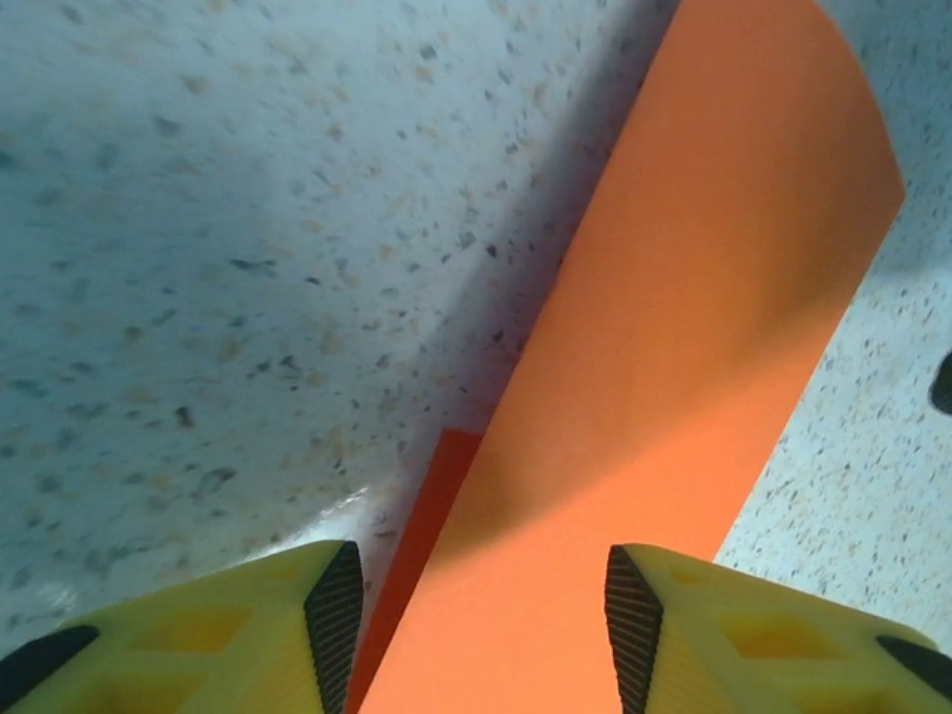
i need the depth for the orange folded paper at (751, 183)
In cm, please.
12 cm

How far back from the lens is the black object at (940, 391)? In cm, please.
13 cm

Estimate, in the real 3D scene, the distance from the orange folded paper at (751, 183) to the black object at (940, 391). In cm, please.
6 cm

